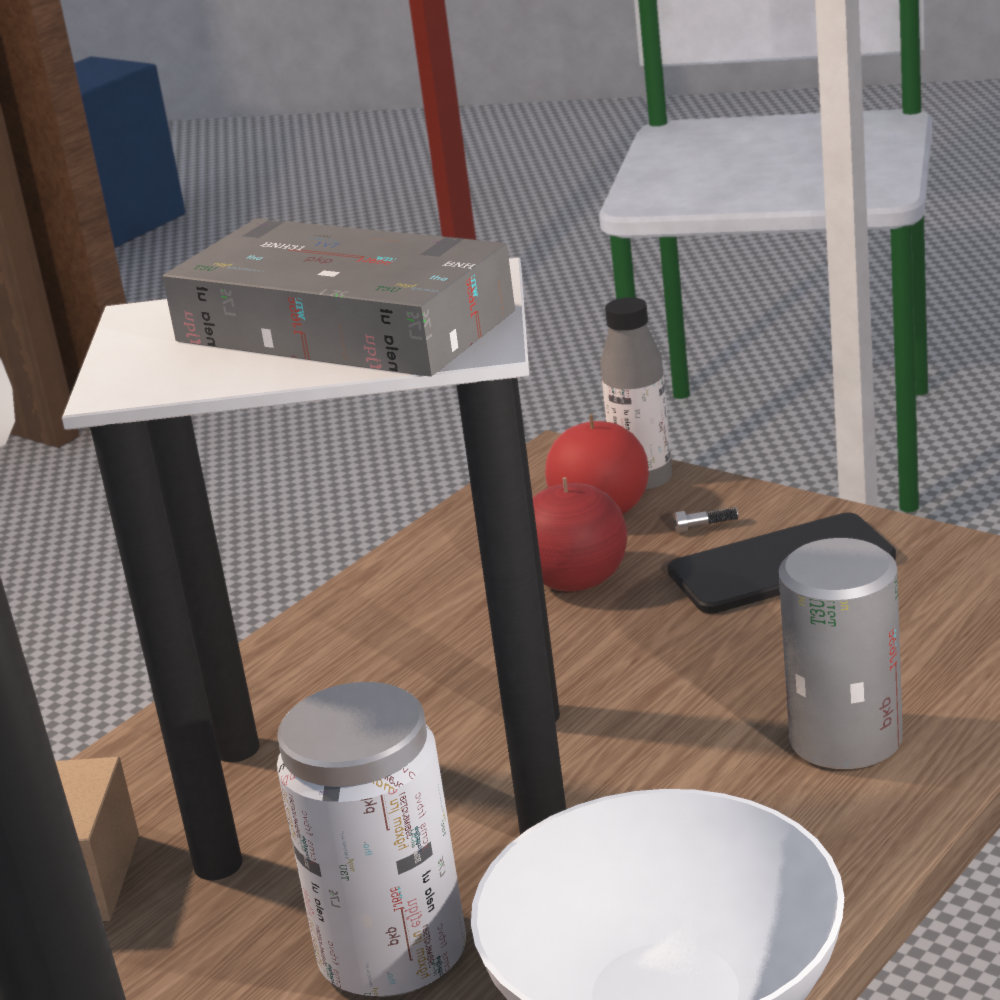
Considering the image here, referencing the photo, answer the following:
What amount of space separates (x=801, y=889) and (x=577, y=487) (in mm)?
414

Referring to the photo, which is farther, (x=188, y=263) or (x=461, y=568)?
(x=461, y=568)

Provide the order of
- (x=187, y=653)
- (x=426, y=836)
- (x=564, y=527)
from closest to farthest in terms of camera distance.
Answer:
1. (x=426, y=836)
2. (x=187, y=653)
3. (x=564, y=527)

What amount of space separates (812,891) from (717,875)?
0.063m

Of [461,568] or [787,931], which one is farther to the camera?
[461,568]

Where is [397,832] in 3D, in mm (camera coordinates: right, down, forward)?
(-51, 164, 1024)

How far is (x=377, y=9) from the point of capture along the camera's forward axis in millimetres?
4843

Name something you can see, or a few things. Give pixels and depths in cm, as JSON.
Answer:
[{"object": "box", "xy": [342, 295], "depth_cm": 103.5}, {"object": "bolt", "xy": [703, 518], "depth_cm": 146.2}]

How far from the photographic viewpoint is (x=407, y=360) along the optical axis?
3.385ft

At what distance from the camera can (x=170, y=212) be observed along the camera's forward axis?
4.420 m

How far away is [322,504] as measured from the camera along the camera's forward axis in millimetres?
3185

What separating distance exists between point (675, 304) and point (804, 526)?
6.156ft

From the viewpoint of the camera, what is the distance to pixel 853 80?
2.492m

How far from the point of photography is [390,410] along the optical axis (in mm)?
3456

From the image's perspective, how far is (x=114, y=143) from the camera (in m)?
4.258

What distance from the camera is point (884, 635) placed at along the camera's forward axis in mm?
1160

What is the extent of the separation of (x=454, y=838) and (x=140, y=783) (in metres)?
0.214

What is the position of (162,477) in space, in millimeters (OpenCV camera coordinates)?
(-194, -13, 1190)
